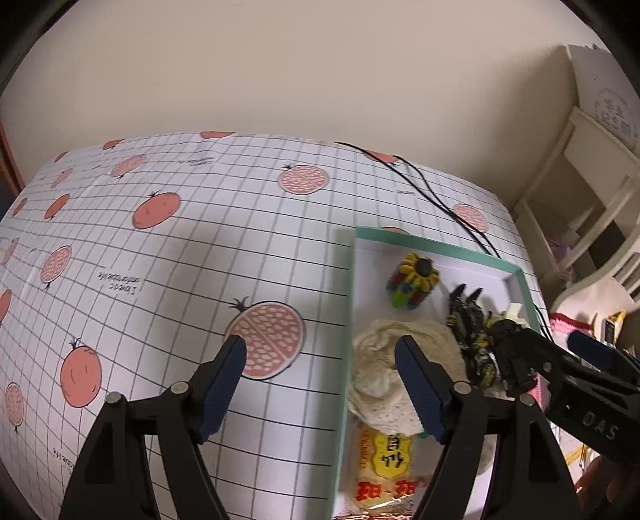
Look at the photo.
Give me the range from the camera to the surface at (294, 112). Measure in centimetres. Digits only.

36.9

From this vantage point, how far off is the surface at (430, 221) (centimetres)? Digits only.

29.8

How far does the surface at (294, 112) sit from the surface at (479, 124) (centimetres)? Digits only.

34.5

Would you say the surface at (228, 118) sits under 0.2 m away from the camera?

no

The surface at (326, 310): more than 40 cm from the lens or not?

no

